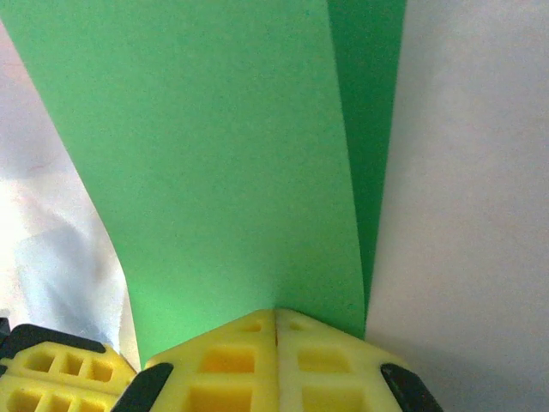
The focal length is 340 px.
The distance between the camera and the paper located at (214, 154) comes out to 8.2 centimeters.
The depth at the point at (280, 145) is 7.0 centimeters.
Straight-line distance, the paper located at (214, 154) to the point at (492, 353): 7.1 centimeters.
The distance from the camera to the point at (176, 61) is 7.9 centimeters.
The point at (211, 371) is at a depth of 7.2 centimeters.
